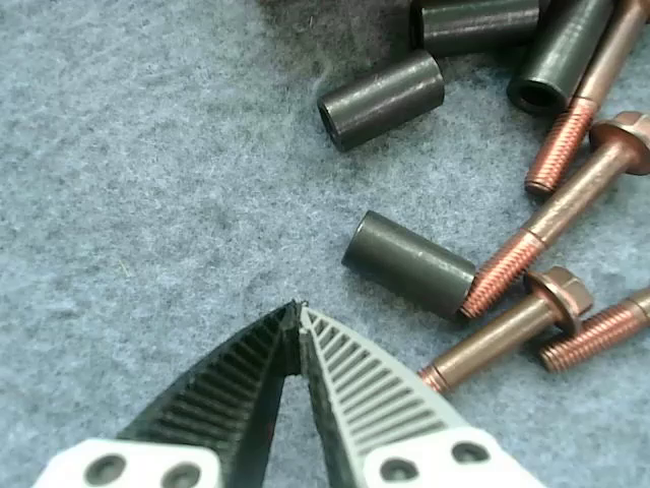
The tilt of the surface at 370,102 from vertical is 82°.
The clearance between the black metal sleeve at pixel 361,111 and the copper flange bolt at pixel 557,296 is 5 centimetres.
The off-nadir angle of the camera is 7°.
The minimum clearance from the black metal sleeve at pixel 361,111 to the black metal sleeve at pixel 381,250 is 2 centimetres.
